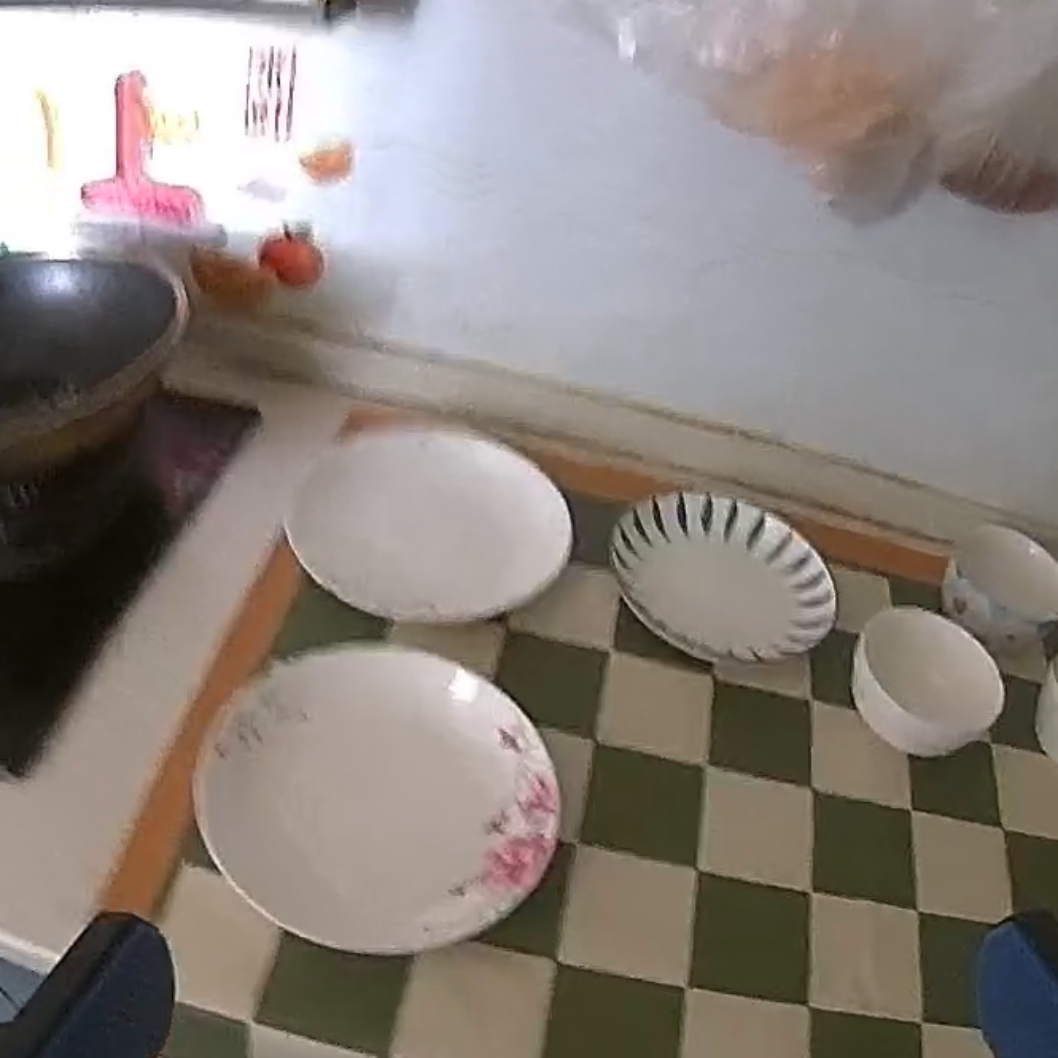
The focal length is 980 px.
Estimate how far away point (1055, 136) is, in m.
0.540
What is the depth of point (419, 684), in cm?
61.9
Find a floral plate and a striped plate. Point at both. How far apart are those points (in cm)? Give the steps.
Floral plate: at (381, 801), depth ~ 57.5 cm
Striped plate: at (723, 575), depth ~ 76.8 cm
Gap across the image ~ 27.7 cm
Depth gap = 76.8 - 57.5 = 19.3 cm
Distance = sqrt(gap across the image**2 + depth gap**2) = sqrt(27.7**2 + 19.3**2) = 33.8 cm
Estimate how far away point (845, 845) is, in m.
0.618
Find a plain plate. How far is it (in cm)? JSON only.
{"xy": [428, 522], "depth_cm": 74.5}
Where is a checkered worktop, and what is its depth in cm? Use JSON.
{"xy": [886, 952], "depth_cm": 56.8}
